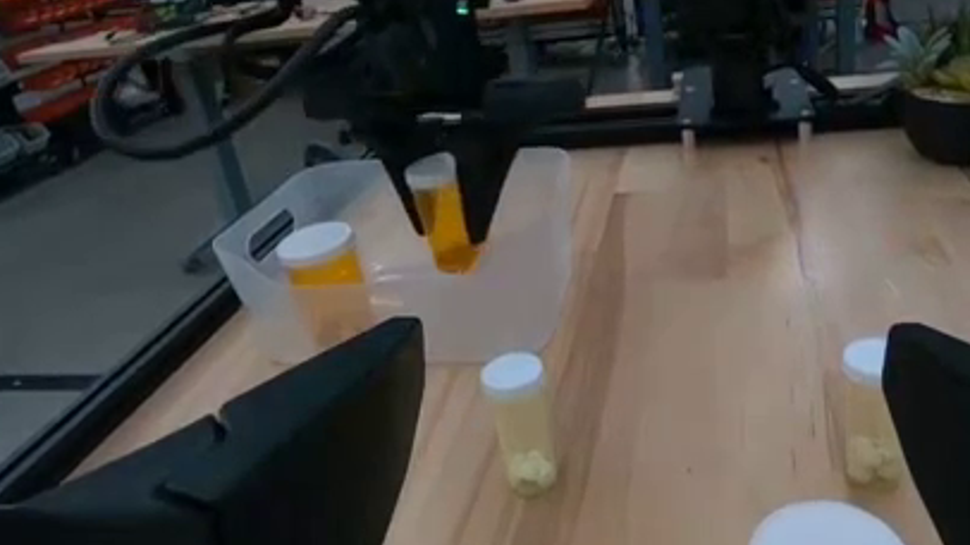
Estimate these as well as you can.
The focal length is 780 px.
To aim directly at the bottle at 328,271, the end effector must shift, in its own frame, down.
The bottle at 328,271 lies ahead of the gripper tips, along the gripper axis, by 0.318 meters.
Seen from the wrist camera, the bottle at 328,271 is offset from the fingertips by 0.170 meters to the left.
